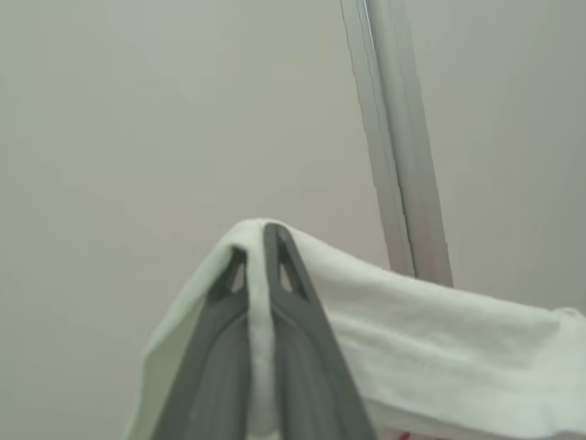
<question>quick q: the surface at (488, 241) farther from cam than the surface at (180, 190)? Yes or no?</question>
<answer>yes</answer>
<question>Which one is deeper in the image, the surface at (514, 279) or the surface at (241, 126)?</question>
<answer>the surface at (514, 279)</answer>
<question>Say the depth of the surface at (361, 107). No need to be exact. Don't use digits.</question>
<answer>four hundred twenty millimetres</answer>
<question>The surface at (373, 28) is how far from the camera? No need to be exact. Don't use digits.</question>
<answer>four hundred twenty-three millimetres</answer>
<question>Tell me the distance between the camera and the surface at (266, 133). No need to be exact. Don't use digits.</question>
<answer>three hundred ninety-four millimetres</answer>
